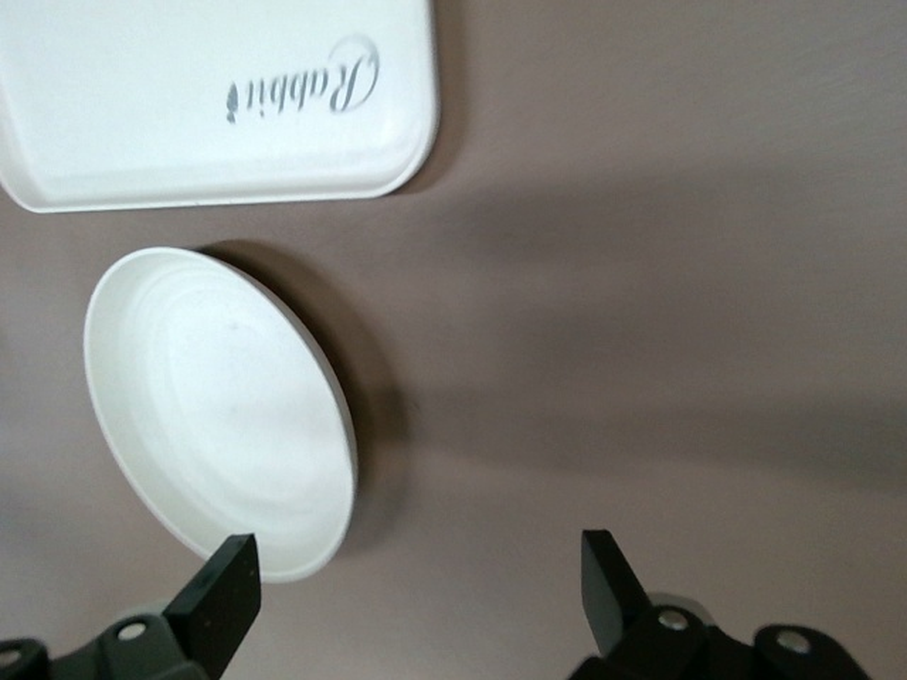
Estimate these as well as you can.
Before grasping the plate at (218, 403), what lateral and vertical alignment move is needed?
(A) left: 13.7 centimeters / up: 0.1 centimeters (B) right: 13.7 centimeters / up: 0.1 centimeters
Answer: A
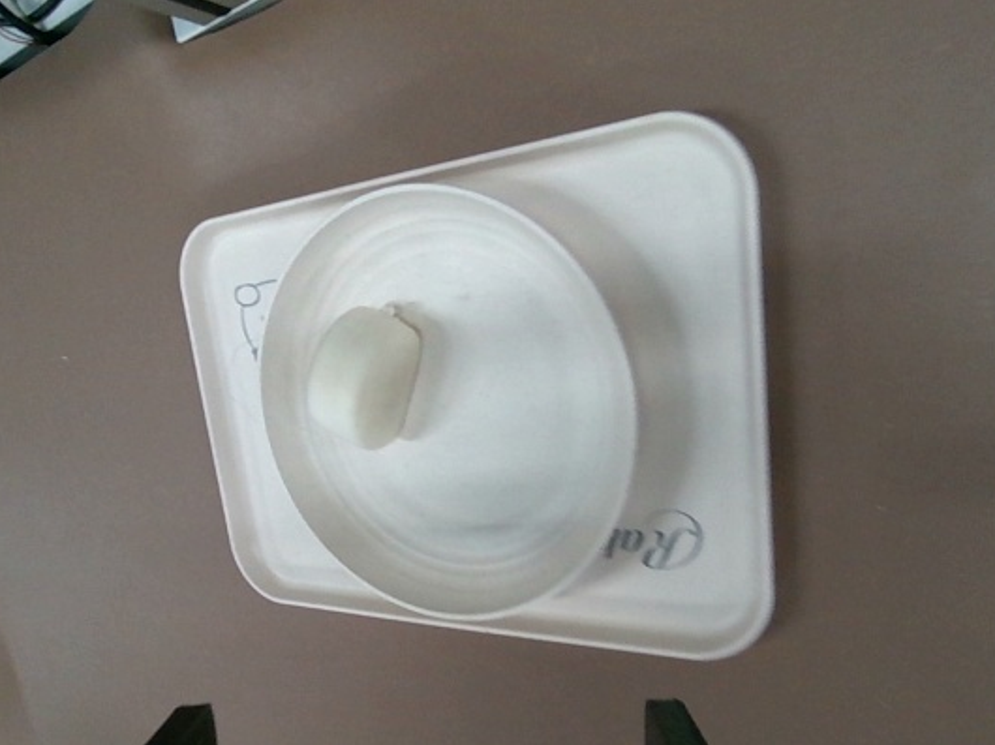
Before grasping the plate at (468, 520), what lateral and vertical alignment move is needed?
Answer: Right: 0.7 centimeters / up: 0.1 centimeters.
